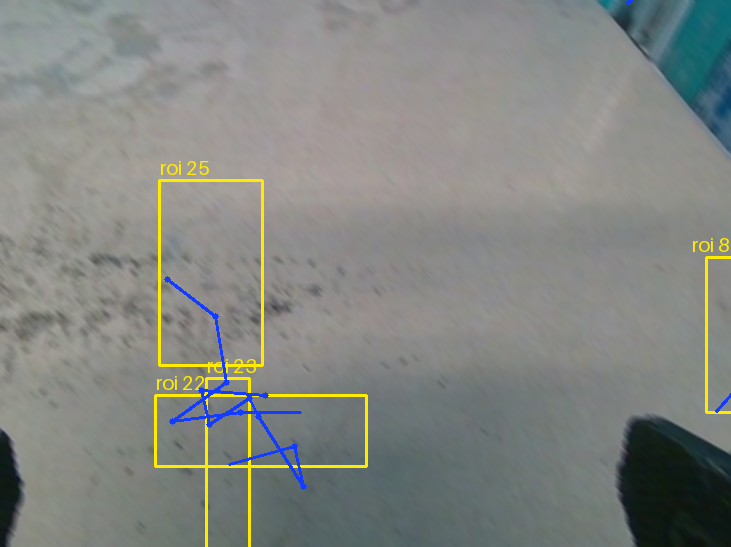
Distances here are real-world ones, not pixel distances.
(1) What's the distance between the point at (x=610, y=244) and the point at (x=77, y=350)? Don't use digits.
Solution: twenty-two centimetres
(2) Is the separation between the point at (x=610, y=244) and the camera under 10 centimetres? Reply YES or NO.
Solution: NO
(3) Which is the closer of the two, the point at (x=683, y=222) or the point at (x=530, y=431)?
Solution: the point at (x=530, y=431)
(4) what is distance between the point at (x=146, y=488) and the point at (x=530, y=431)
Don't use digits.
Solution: twelve centimetres
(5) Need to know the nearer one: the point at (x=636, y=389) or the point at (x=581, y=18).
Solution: the point at (x=636, y=389)
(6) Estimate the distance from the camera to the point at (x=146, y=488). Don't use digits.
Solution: eighteen centimetres
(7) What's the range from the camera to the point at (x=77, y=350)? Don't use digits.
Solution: twenty centimetres
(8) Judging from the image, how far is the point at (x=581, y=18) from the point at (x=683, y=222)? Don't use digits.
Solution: nineteen centimetres
